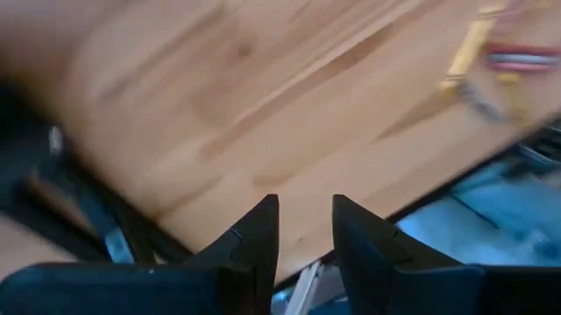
Input: how far ahead of the gripper tips is the grey crayon at (517, 58) along its axis
Output: Still 219 millimeters.
Input: Say whether the grey crayon at (517, 58) is left of the gripper.
Output: no
Input: In this wrist-cam shot, should you move up or down to point straight at the grey crayon at (517, 58)?
Output: Looks like up.
